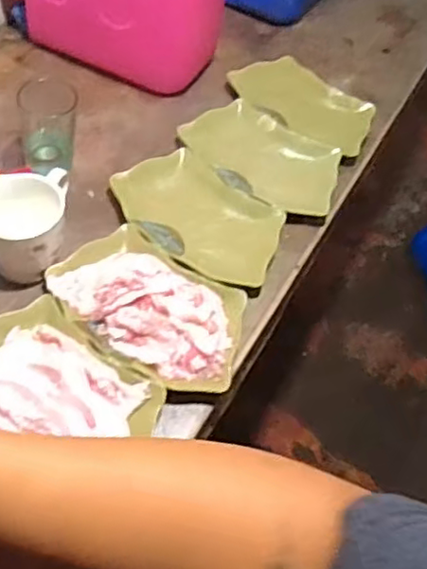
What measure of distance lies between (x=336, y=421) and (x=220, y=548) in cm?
140.0

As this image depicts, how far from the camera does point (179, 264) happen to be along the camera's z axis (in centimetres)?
72.0

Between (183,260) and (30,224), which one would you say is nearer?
(30,224)

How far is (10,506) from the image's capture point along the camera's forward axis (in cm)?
21.5

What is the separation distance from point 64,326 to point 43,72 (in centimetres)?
46.8

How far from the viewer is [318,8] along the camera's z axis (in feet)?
3.624

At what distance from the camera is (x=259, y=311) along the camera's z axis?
28.62 inches

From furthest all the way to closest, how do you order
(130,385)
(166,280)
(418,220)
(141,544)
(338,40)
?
1. (418,220)
2. (338,40)
3. (166,280)
4. (130,385)
5. (141,544)

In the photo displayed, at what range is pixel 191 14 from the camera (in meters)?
0.818

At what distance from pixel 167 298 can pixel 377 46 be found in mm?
667

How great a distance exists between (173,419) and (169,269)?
6.30 inches

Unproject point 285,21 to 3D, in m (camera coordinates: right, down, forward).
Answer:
(0.124, -0.447, 1.029)

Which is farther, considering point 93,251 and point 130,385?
point 93,251

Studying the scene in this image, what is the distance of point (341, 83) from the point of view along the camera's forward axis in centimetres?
100.9

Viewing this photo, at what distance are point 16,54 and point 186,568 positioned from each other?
0.877 meters

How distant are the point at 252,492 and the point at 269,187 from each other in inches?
23.67

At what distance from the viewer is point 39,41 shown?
2.989ft

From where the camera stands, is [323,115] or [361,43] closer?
[323,115]

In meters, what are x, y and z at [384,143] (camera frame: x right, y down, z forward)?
(0.256, -0.214, 0.950)

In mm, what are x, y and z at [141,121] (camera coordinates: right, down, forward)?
(-104, -236, 879)

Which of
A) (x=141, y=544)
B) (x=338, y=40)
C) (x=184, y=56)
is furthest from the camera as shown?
(x=338, y=40)

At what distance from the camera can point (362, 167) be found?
892mm

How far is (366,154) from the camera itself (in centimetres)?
90.4
